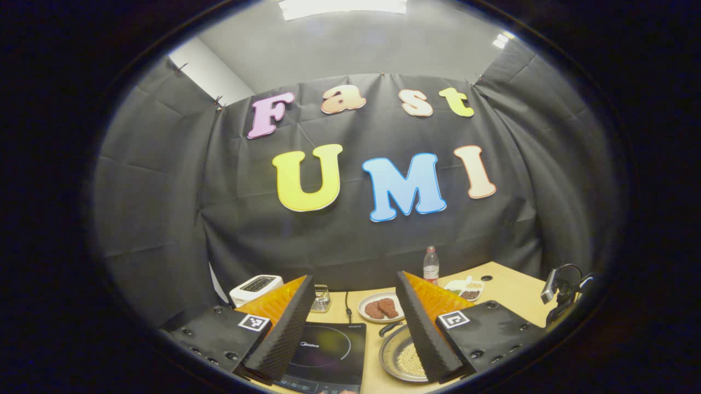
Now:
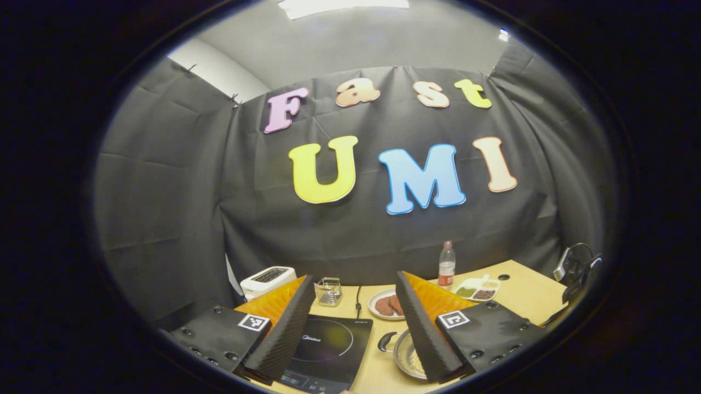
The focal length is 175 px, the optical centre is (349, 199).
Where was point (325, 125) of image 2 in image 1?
[309, 132]
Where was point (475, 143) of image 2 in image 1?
[456, 152]
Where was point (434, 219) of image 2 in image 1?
[416, 226]
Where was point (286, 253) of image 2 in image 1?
[270, 261]
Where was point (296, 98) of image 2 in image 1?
[281, 103]
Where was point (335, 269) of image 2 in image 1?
[321, 276]
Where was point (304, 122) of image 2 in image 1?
[289, 128]
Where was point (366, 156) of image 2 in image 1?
[350, 165]
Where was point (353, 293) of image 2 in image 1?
[341, 298]
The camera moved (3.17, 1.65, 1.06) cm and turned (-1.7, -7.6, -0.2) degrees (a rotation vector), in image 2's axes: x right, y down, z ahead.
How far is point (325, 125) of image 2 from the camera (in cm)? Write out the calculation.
In image 1: (309, 132)
Lens distortion: too large to triangulate
Estimated depth ≈ 86.0 cm
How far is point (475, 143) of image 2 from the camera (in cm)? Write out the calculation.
In image 1: (456, 152)
Lens distortion: too large to triangulate
Estimated depth ≈ 67.8 cm
